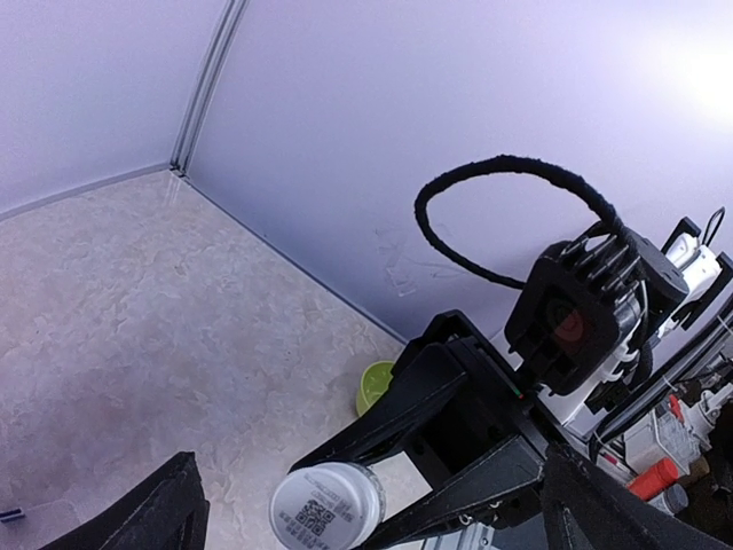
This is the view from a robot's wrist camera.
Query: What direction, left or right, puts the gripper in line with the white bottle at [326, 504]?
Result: left
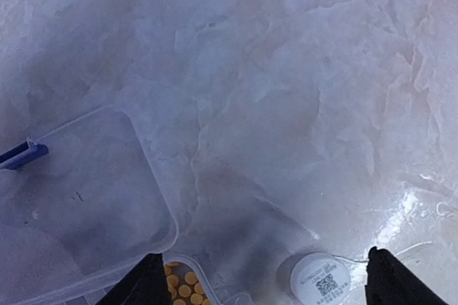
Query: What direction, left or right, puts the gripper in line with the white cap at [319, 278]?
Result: right
